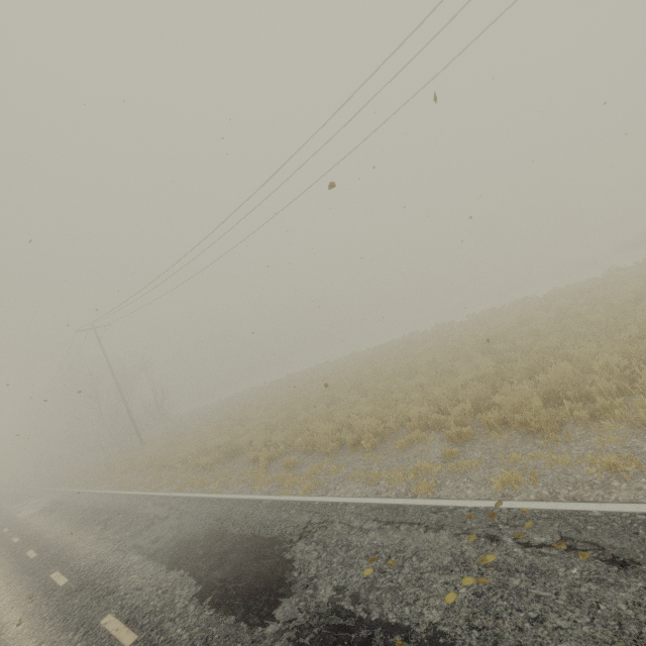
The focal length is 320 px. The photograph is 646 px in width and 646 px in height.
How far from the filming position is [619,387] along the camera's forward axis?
269 inches

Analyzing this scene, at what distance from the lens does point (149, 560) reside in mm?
7512

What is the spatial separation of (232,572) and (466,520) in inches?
164

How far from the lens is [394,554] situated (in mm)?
4680

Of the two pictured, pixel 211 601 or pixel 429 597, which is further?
pixel 211 601

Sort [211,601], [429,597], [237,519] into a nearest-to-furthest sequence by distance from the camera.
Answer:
[429,597]
[211,601]
[237,519]

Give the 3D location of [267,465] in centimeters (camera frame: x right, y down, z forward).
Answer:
(-188, 488, 1103)

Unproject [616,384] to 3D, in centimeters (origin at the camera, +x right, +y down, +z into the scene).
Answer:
(605, 126, 666)

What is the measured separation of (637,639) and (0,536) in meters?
25.7

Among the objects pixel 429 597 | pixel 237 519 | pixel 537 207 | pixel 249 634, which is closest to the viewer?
pixel 429 597

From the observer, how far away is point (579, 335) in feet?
34.0

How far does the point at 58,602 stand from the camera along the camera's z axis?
740cm

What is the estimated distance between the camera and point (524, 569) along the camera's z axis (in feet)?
12.0

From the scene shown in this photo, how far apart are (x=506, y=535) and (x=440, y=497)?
1.59 metres

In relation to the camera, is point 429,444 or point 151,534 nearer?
point 429,444

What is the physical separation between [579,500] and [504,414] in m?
2.94

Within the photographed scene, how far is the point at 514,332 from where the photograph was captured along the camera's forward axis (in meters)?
14.0

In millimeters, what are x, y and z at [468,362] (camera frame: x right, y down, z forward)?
(5592, 1529, 12383)

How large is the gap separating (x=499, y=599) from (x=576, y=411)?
14.8 feet

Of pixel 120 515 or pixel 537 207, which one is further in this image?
pixel 537 207

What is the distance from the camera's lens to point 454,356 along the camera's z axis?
14.2 metres
